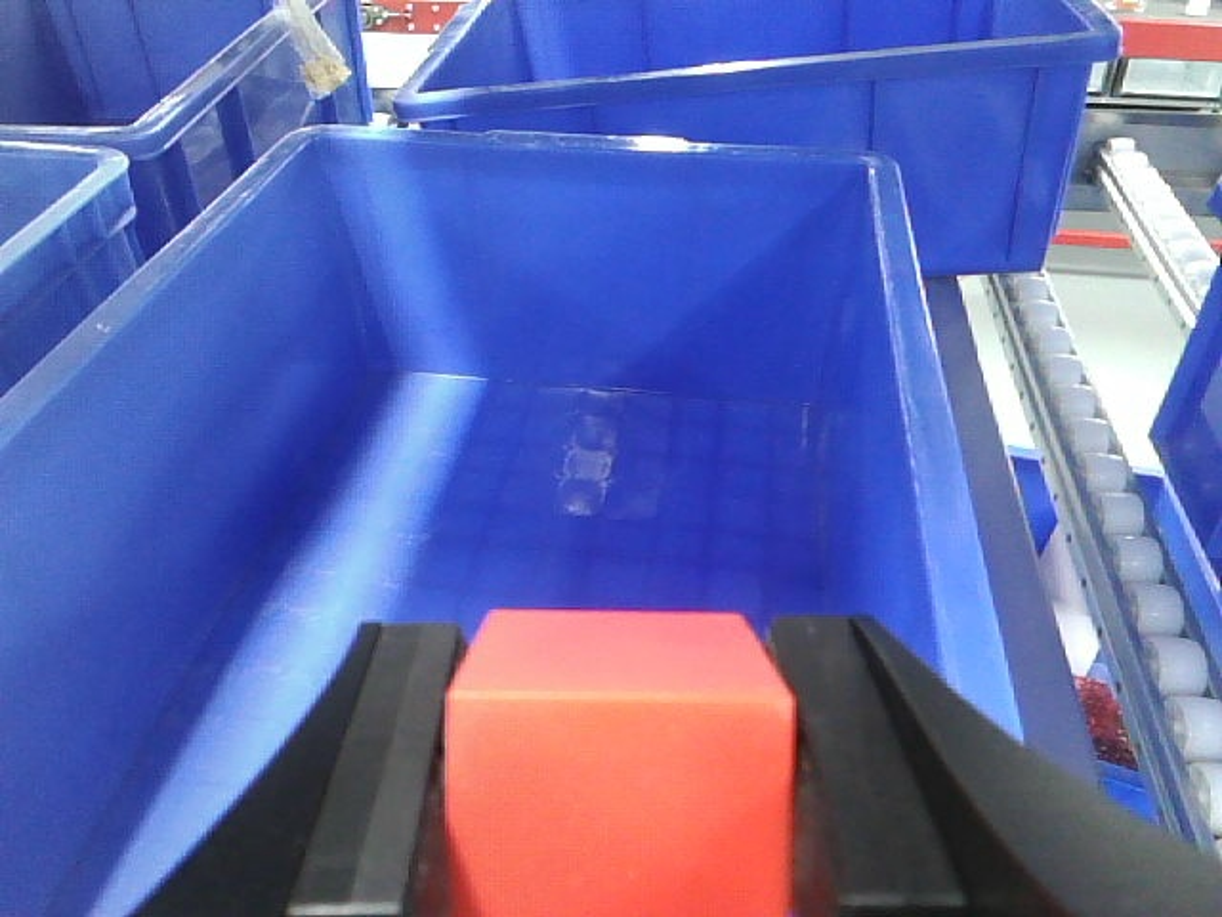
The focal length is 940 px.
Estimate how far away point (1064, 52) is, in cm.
57.6
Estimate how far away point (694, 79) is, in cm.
62.4
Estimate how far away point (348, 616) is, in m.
0.49
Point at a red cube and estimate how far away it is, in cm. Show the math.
Location: (621, 744)
Endpoints: (445, 764), (793, 764)
Apparent span = 793 - 445 = 348 px
True span ≈ 3.4 cm
Distance = focal length · true span / apparent span = 940 · 3.4 / 348 = 9.2 cm
